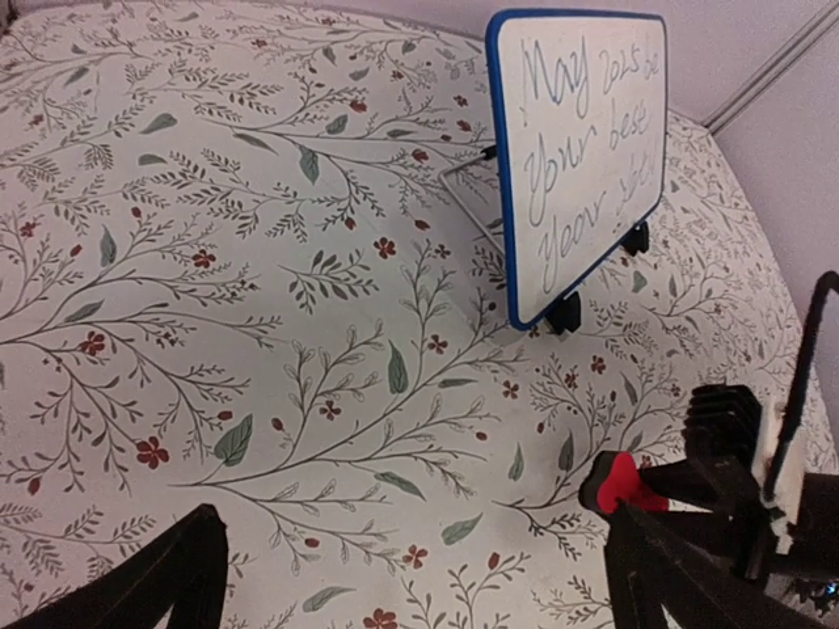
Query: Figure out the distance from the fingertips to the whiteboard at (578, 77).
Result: approximately 286 mm
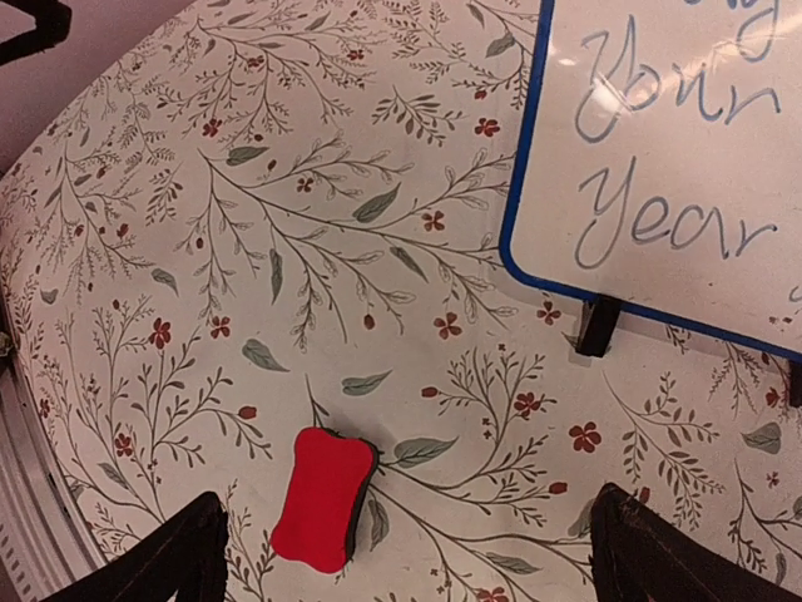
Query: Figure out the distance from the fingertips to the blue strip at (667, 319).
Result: approximately 169 mm
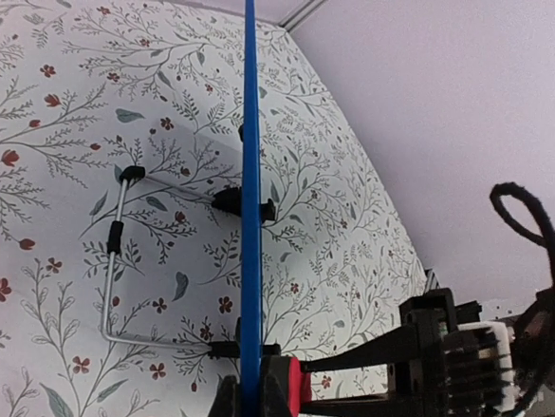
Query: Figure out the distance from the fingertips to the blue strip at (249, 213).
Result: approximately 58 mm
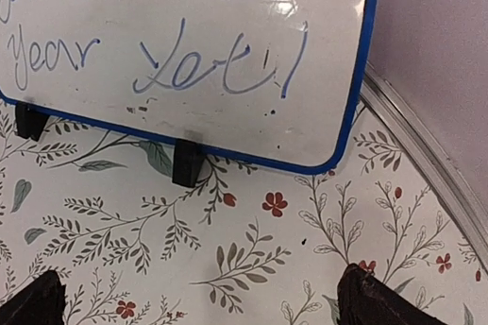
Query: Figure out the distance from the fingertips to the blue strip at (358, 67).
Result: approximately 132 mm
